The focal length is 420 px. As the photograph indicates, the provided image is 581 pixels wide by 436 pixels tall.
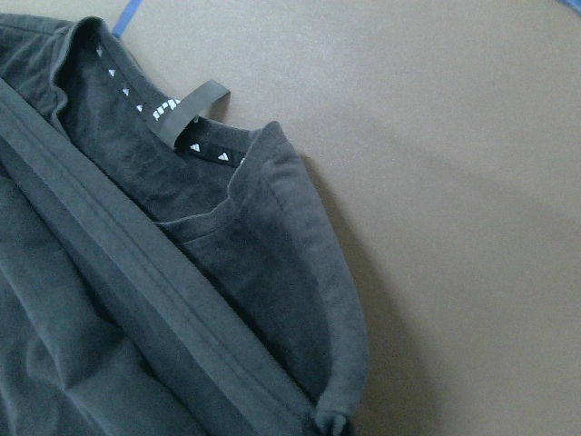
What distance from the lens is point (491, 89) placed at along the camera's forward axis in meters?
0.21

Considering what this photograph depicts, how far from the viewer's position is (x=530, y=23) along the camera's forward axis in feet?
0.67

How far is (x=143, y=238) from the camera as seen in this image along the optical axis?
0.775 ft

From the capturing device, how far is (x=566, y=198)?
0.19 m

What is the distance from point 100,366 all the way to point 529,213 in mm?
238

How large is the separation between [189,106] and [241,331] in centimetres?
14.0

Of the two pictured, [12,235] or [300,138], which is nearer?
[300,138]

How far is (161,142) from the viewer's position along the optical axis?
0.27 m

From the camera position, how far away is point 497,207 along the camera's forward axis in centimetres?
20.2

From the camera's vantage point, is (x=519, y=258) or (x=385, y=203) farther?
(x=385, y=203)

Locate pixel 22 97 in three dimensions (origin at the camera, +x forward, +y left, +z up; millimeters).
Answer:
(303, 195, 86)

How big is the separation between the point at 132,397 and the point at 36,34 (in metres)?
0.28

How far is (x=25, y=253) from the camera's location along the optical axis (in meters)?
0.26

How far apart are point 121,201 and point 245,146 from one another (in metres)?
0.08

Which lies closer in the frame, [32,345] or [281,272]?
[281,272]

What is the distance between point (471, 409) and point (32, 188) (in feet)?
0.97

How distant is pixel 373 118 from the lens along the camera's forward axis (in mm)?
228

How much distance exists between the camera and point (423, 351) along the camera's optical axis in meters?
0.21

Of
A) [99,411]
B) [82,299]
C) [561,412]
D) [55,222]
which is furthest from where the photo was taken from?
[55,222]

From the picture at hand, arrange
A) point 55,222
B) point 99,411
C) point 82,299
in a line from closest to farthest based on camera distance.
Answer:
point 99,411, point 82,299, point 55,222

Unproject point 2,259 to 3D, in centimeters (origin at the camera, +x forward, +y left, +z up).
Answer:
(26.0, 18.0, -2.7)

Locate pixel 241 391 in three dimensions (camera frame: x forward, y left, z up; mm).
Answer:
(192, 23, -80)

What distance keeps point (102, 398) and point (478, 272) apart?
20.5 cm
